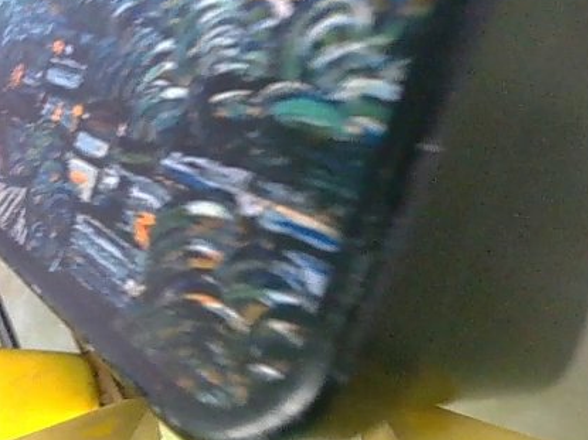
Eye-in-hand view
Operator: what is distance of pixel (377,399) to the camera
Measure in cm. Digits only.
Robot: 7.0
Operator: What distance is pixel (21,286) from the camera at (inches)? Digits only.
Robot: 9.8
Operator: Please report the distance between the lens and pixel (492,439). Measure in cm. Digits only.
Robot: 7.6
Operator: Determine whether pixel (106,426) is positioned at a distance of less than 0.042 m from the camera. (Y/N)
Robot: N.
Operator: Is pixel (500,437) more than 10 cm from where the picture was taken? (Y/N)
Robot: N.
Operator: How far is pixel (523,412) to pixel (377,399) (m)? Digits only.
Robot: 0.057
